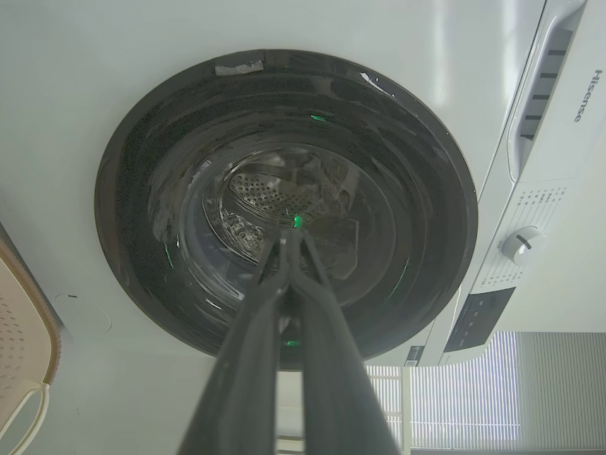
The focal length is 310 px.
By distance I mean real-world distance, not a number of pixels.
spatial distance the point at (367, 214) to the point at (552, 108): 249 mm.
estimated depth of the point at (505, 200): 413 mm.
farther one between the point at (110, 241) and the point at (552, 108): The point at (110, 241).
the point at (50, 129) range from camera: 379 mm.
